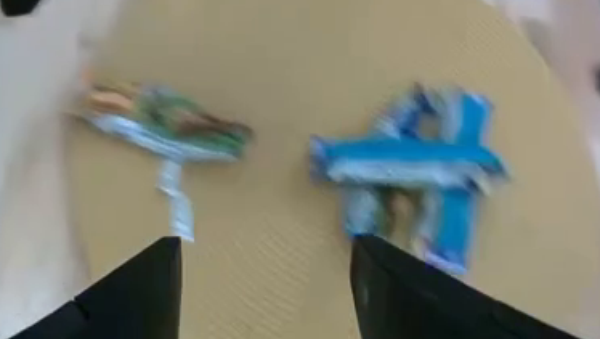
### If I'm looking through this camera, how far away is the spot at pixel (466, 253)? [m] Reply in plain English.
Seen from the camera, the spot at pixel (466, 253) lies at a depth of 0.359 m.

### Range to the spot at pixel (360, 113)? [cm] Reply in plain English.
The distance from the camera to the spot at pixel (360, 113) is 38.1 cm.

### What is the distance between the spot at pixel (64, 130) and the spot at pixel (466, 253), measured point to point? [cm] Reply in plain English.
The spot at pixel (466, 253) lies at a distance from the spot at pixel (64, 130) of about 27.4 cm.

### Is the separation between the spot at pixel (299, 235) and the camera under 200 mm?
no

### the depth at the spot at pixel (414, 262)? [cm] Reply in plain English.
The spot at pixel (414, 262) sits 9.4 cm from the camera.

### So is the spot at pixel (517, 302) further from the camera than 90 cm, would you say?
no

